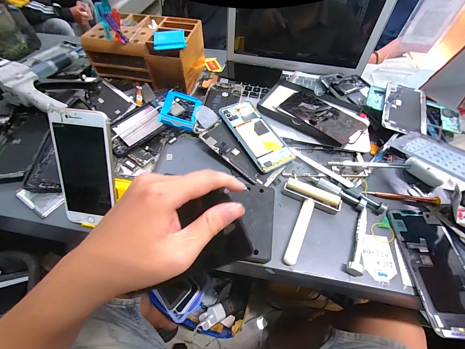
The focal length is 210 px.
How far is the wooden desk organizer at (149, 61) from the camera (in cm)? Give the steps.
Edge pixels: (81, 45), (205, 57)
True size ≈ 27.5 cm
Apparent size = √((205 − 81)² + (57 − 45)²) = 125 px
Distance from the camera = focal length × true size / apparent size = 210 × 27.5 / 125 = 46.2 cm
